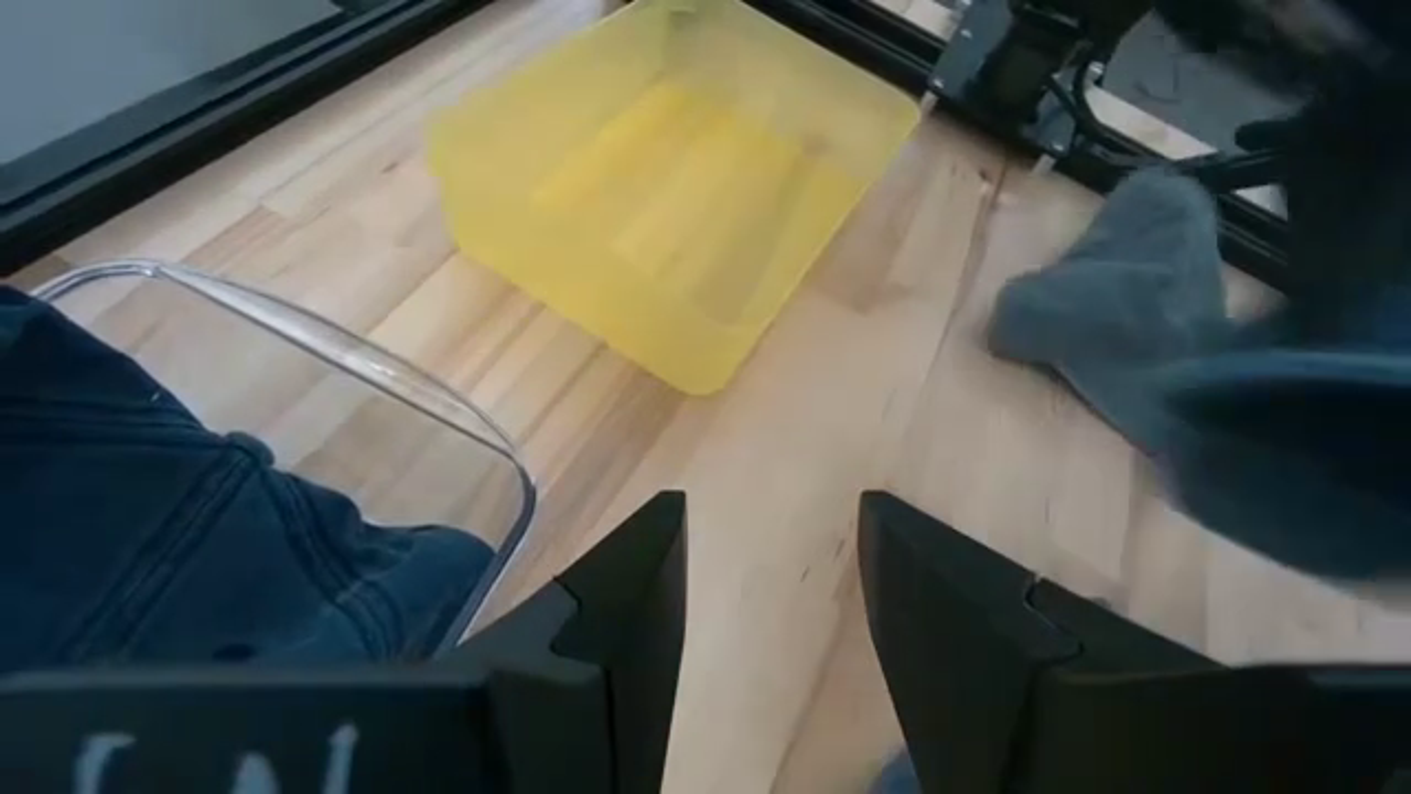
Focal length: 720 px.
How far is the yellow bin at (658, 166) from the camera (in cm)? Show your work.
Real size: about 20.1 cm
Edge pixels: (522, 69), (815, 257)
Size in pixels = sqrt((815 - 522)^2 + (257 - 69)^2) = 348 px
Depth = focal length * real size / size in pixels = 720 * 20.1 / 348 = 41.6 cm
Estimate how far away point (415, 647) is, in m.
0.221
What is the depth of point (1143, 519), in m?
0.406
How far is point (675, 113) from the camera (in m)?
0.496
